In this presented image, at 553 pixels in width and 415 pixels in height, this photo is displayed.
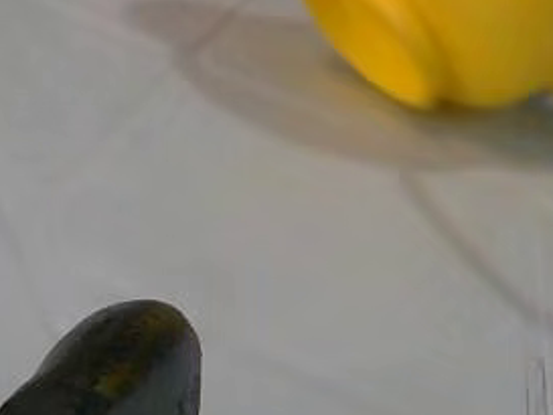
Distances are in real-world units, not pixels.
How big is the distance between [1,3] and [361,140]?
0.377 feet

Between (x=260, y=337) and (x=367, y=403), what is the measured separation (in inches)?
0.98

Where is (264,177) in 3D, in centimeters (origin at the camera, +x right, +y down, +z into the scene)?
(-0.2, -0.7, 21.3)

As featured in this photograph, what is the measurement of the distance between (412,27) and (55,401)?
196 millimetres

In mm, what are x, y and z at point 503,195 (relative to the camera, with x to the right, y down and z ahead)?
(66, -4, 233)

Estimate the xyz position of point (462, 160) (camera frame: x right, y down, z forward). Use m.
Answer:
(0.057, -0.014, 0.246)

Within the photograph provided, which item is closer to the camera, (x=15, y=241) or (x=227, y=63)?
(x=15, y=241)

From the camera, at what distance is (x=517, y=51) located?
0.246m

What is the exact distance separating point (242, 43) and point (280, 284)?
128 millimetres

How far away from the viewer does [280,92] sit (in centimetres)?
25.7

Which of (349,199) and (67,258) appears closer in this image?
(67,258)

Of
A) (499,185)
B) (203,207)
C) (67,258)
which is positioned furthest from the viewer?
(499,185)

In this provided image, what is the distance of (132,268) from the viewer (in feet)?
0.554

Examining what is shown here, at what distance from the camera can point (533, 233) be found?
8.62 inches

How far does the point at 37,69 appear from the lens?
235mm

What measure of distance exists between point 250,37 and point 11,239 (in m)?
0.141

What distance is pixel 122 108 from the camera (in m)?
0.227

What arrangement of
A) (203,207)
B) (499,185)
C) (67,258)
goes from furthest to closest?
(499,185) > (203,207) > (67,258)

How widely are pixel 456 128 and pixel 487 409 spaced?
0.426 feet

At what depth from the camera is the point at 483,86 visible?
258mm

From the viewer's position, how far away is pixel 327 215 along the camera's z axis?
0.204 m

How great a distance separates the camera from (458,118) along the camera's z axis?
271 mm

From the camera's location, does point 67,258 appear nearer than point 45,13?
Yes
